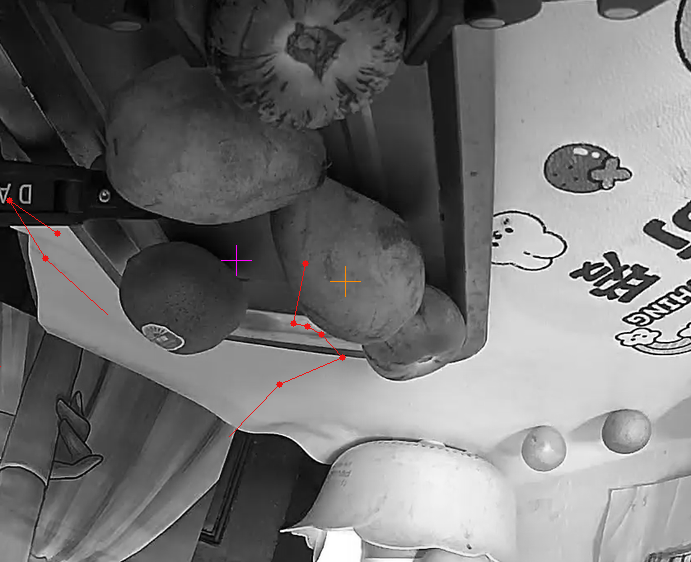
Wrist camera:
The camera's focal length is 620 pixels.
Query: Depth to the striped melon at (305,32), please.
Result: Approx. 0.119 m
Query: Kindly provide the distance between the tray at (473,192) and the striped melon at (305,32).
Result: Approx. 0.104 m
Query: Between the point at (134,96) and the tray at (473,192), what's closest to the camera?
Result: The point at (134,96)
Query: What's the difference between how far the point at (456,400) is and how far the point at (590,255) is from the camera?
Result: Approx. 0.172 m
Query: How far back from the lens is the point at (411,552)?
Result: Approx. 0.459 m
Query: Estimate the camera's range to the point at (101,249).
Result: Approx. 0.304 m
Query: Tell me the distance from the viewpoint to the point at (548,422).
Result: Approx. 0.420 m
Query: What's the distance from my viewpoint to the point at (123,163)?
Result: Approx. 0.172 m
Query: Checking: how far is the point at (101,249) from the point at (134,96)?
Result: Approx. 0.156 m
